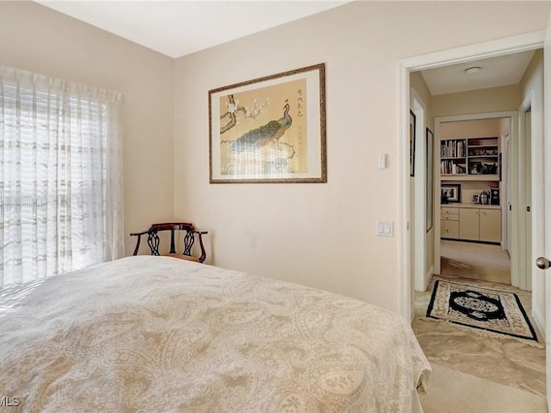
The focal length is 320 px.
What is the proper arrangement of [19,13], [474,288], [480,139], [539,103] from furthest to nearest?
1. [480,139]
2. [474,288]
3. [539,103]
4. [19,13]

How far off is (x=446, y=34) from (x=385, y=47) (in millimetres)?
384

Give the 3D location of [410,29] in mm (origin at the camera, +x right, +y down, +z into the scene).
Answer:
(939, -1234, 2245)

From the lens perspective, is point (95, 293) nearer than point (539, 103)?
Yes

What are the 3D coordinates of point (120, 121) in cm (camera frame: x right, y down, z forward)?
(-143, -78, 286)

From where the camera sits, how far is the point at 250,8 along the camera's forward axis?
8.16ft

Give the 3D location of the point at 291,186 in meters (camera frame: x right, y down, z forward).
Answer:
(0.14, -0.17, 2.76)

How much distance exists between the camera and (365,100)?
95.1 inches

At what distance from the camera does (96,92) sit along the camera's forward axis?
8.72 feet

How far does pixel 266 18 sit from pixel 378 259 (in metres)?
2.17

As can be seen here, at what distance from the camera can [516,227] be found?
395 centimetres

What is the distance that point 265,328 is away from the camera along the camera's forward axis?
3.76 feet

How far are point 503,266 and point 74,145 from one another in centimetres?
602

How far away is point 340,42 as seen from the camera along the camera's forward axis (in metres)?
2.49

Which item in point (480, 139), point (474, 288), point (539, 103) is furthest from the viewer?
point (480, 139)

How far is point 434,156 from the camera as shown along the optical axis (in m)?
4.52

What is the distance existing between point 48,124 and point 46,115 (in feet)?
0.21

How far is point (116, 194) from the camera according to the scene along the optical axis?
283cm

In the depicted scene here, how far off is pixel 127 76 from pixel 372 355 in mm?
3107

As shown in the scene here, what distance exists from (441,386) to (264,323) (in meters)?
1.61

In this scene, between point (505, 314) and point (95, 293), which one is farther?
point (505, 314)

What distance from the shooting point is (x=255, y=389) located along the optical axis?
814 mm

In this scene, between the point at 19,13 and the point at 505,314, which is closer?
the point at 19,13
